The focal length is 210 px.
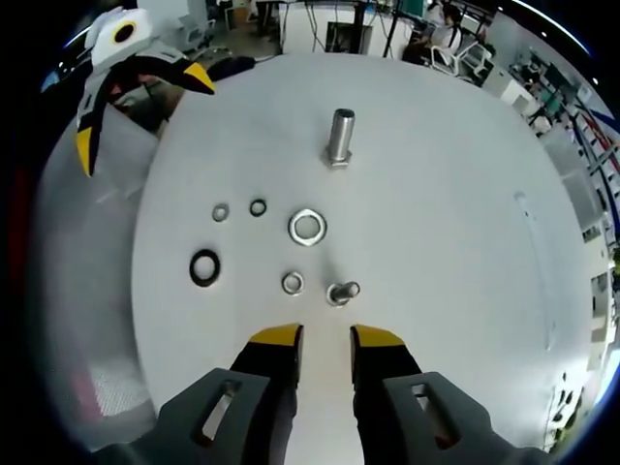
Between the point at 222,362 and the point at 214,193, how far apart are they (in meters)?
0.169

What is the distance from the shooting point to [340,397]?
0.442 ft

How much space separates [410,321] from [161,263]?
25.1 centimetres

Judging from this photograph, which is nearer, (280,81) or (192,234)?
(192,234)

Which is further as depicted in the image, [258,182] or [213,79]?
[213,79]

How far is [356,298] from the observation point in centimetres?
16.6

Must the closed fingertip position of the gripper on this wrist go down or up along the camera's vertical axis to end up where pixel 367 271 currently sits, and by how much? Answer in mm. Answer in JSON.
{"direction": "up", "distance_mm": 31}

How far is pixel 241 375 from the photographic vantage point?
6.0 centimetres

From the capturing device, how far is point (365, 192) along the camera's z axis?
0.204 metres

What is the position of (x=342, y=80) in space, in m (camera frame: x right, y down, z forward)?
(0.045, -0.280, 0.290)

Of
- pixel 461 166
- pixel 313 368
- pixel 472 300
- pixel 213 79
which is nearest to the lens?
pixel 313 368

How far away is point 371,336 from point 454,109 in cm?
45.7

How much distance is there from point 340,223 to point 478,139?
33.8 cm

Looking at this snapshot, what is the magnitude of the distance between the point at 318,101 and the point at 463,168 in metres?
0.237

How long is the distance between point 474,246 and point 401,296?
118 mm

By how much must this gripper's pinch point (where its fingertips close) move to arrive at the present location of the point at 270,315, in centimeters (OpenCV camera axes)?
(-4.2, 0.4, 3.3)

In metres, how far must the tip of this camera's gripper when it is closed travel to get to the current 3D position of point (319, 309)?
0.037

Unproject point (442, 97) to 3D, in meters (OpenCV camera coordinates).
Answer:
(0.273, -0.304, 0.309)

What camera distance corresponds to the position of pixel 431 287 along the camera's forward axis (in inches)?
6.75

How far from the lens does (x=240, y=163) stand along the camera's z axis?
0.696 feet

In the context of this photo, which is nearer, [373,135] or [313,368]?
[313,368]

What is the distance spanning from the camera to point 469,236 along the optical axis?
0.632 feet

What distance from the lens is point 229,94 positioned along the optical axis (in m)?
0.270

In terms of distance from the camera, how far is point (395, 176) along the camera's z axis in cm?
21.4

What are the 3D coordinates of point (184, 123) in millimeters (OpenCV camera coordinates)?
(-214, -183, 243)

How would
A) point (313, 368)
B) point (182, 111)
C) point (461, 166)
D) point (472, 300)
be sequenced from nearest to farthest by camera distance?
point (313, 368) → point (472, 300) → point (461, 166) → point (182, 111)

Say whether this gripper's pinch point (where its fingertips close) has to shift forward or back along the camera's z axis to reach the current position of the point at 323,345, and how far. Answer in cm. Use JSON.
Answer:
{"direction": "forward", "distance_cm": 2.6}
